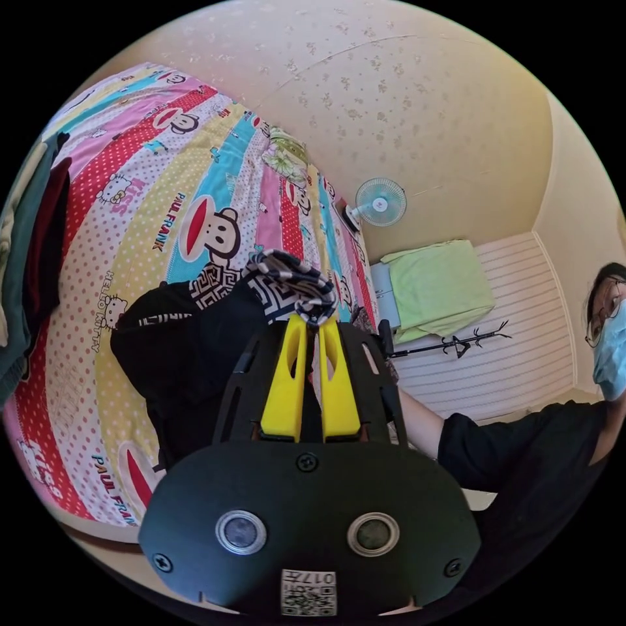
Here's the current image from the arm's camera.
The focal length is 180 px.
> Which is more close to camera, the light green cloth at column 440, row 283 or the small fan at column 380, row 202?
The small fan.
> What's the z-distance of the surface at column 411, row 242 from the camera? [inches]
75.1 inches.
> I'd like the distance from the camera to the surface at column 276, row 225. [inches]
23.3 inches.
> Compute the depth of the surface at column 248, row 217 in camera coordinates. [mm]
490 millimetres.
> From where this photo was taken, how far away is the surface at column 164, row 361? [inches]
8.9 inches.
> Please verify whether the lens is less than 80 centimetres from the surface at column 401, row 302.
No.
